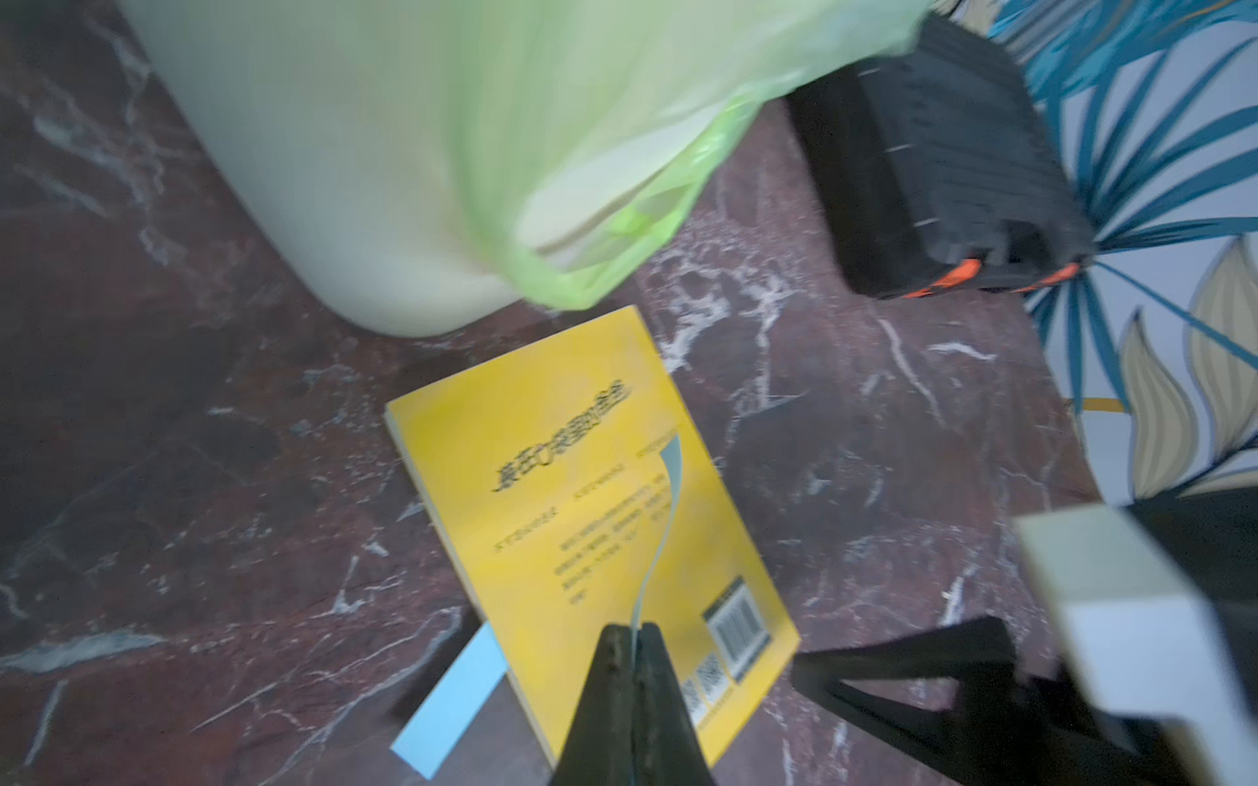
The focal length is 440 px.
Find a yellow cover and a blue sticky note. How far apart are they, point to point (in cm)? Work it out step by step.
Yellow cover: pixel (531, 440), depth ≈ 21.1 cm
Blue sticky note: pixel (430, 735), depth ≈ 17.2 cm
Gap in the image plane ≈ 10.9 cm
Depth gap = 21.1 − 17.2 = 3.9 cm
Distance = √(gap in the image plane² + depth gap²) = √(10.9² + 3.9²) = 11.6 cm
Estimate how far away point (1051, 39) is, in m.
0.558
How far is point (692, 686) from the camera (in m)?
0.216
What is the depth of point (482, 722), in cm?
19.1
